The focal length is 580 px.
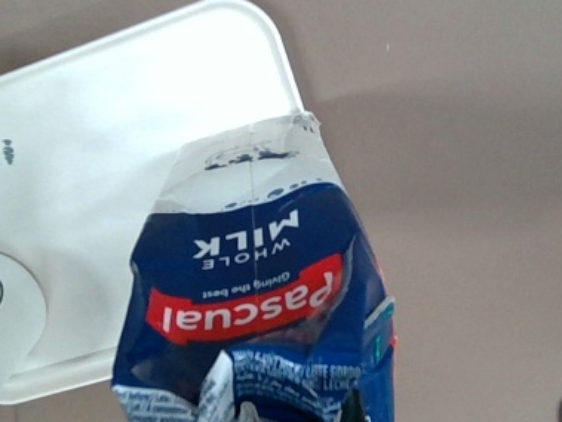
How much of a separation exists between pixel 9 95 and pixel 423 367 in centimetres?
33.4

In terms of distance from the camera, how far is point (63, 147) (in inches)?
14.49

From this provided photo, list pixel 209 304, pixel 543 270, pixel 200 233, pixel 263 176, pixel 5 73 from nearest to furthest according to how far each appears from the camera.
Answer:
pixel 209 304 < pixel 200 233 < pixel 263 176 < pixel 5 73 < pixel 543 270

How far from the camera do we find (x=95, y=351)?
41.7cm

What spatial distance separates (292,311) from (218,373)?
0.02m

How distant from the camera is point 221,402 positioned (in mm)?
117

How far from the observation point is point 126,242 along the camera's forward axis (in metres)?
0.39

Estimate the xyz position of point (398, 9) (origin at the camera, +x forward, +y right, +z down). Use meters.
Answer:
(0.333, 0.069, -0.118)

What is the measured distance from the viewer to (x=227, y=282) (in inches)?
5.38

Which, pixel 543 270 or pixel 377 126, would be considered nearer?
pixel 377 126

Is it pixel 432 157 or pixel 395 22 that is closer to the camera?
pixel 395 22

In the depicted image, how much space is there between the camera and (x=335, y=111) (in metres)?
0.35

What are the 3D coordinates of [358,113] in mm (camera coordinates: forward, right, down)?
(355, 48, -61)

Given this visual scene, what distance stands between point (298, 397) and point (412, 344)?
0.30 metres

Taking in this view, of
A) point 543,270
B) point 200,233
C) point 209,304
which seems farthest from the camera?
point 543,270

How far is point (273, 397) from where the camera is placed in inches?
4.84

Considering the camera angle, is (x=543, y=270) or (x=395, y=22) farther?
(x=543, y=270)

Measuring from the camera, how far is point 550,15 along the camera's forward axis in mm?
329

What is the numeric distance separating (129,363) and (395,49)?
0.895 feet

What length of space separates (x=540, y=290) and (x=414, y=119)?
15.0 cm

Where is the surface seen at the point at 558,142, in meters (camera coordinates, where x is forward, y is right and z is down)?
(0.353, 0.173, -0.043)

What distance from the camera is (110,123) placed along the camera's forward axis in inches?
14.19

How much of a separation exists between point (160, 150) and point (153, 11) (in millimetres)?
84
